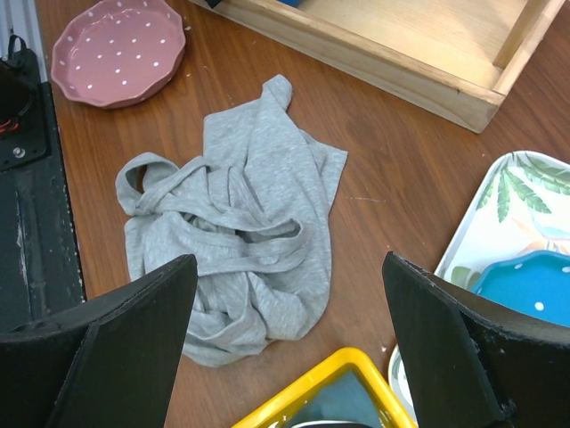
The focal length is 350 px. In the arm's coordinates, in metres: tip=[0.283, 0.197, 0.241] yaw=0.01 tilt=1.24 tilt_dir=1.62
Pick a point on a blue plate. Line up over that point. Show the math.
Blue plate: at (529, 284)
Where the gripper would land: (312, 312)
Offset right in the image: about 0.208 m
Offset up in the image: about 0.023 m
Image right, in the arm's axes = (cos(yaw), sin(yaw)) = (cos(0.01), sin(0.01)) = (1.000, 0.010)
Image up, in the arm's axes = (-sin(yaw), cos(yaw)) = (-0.010, 1.000)
Move = offset right * image right + offset up * image up = 0.208 * (1.000, 0.010) + 0.023 * (-0.010, 1.000) = (0.208, 0.025) m
New position = tip + move = (0.283, 0.197) + (0.208, 0.025) = (0.491, 0.222) m
Length of the move = sqrt(0.208^2 + 0.025^2) = 0.209 m
Already lined up (within 0.02 m)? 0.209 >= 0.02, so no
